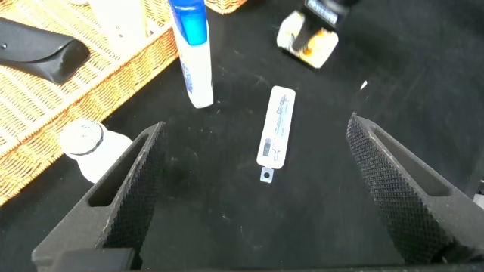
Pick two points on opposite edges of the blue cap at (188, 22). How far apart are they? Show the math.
Real size: about 2.9 cm
Edges: (175, 23), (205, 21)
Size in pixels = sqrt((205 - 175)^2 + (23 - 21)^2) = 30 px
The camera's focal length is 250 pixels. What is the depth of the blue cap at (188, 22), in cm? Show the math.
Distance = focal length * real size / size in pixels = 250 * 2.9 / 30 = 24.2 cm
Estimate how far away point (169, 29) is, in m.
0.347
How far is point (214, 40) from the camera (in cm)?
41.8
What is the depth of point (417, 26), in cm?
46.1
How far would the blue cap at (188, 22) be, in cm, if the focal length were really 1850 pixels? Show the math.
Distance = focal length * real size / size in pixels = 1850 * 2.9 / 30 = 178.8 cm
